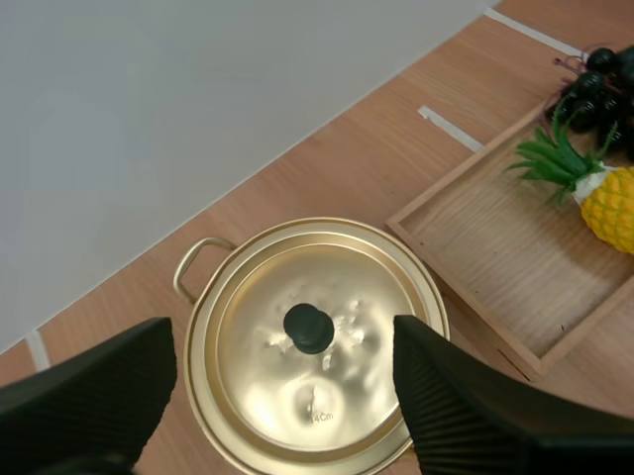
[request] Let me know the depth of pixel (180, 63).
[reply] 28.1 cm
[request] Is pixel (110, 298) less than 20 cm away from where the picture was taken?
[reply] nope
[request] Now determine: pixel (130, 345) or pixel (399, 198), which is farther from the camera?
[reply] pixel (399, 198)
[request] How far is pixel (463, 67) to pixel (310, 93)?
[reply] 18.1 cm
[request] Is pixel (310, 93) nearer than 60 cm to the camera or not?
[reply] yep
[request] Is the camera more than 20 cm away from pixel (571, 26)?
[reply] yep
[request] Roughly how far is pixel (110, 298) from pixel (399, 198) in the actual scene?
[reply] 29.4 cm
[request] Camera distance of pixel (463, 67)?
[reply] 42.7 cm
